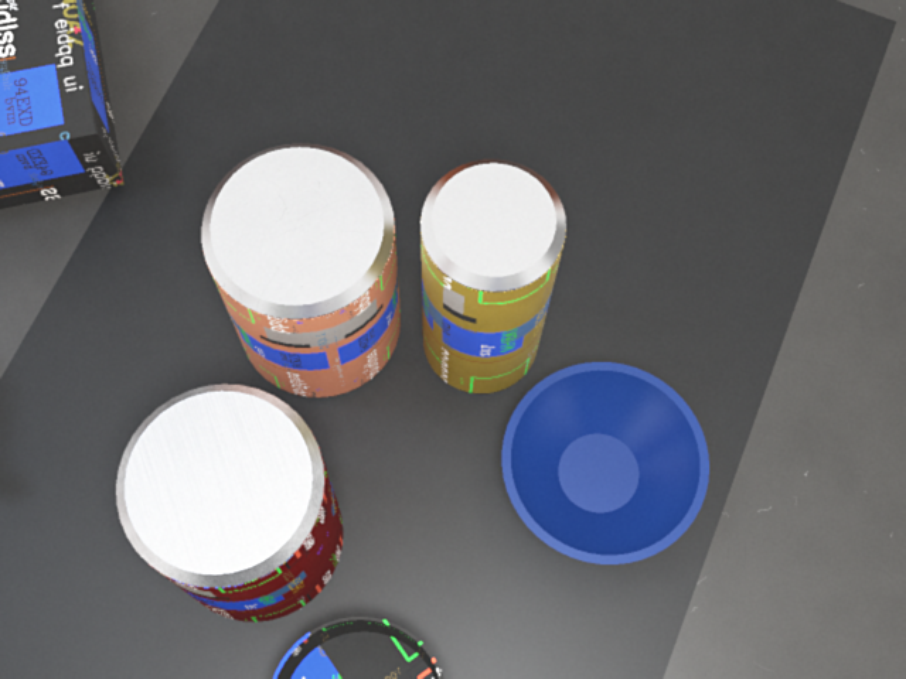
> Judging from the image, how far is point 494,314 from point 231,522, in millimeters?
123 millimeters.
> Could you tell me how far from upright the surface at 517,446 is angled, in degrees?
42°.
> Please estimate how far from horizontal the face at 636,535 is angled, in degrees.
46°.
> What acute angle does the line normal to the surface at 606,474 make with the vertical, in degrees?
0°.
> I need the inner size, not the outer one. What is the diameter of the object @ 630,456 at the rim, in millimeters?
81 millimeters.
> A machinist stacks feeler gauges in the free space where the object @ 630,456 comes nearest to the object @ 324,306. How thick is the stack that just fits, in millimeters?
63 millimeters.
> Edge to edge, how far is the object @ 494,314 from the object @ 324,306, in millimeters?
11 millimeters.
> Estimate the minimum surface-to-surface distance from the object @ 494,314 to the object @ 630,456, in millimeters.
11 millimeters.
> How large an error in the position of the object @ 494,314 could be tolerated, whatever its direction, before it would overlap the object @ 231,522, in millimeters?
70 millimeters.
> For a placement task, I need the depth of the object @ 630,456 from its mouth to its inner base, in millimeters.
23 millimeters.
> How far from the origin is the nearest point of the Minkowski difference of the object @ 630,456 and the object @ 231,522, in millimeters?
71 millimeters.
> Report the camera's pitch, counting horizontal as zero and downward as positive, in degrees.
71°.
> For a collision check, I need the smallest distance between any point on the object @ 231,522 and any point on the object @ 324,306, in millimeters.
28 millimeters.
